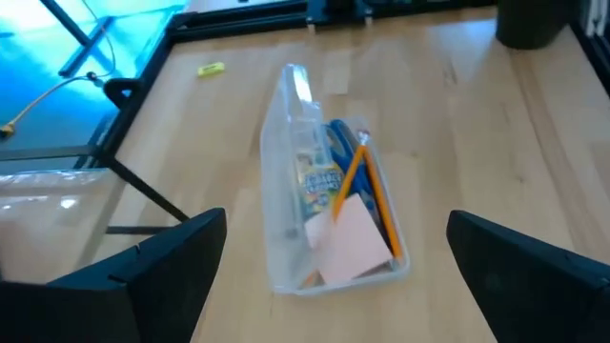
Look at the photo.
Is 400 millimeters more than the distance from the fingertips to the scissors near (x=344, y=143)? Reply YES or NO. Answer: YES
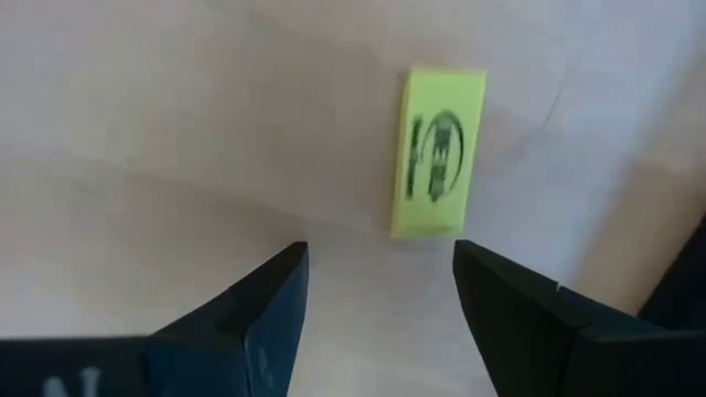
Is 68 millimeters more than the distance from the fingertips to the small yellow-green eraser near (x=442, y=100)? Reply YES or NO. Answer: YES
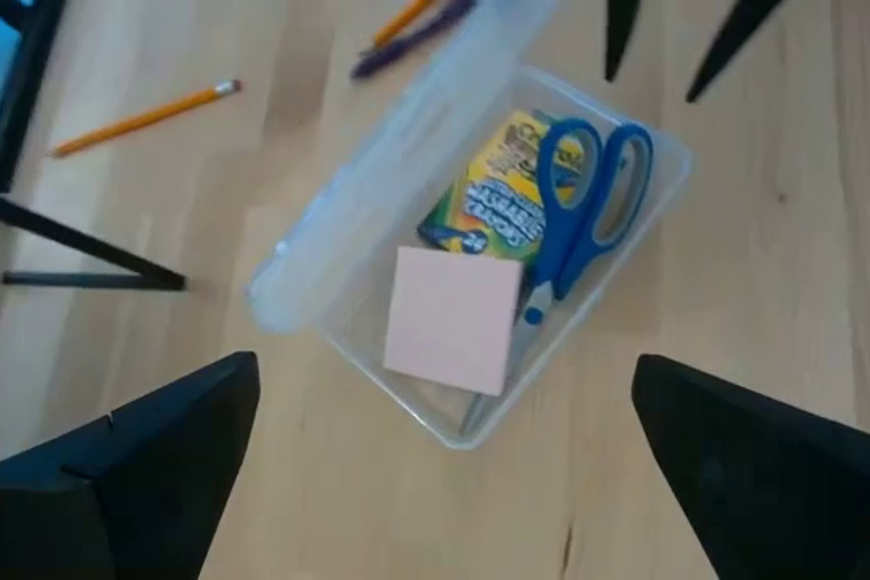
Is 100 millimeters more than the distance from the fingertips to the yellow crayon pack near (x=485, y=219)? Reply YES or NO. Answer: NO
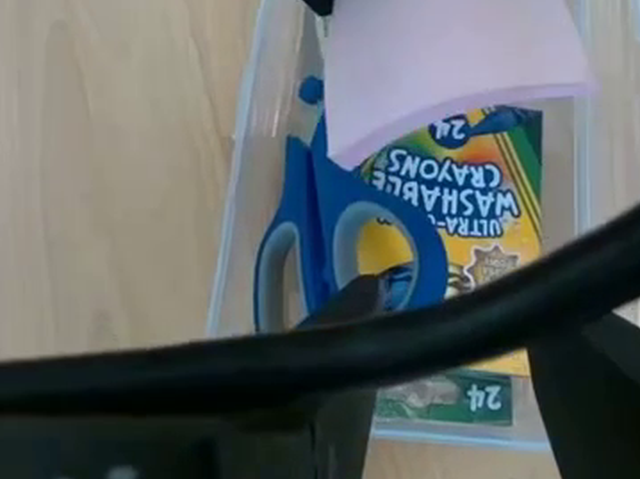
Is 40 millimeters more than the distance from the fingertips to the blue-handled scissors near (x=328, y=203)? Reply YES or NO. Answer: NO
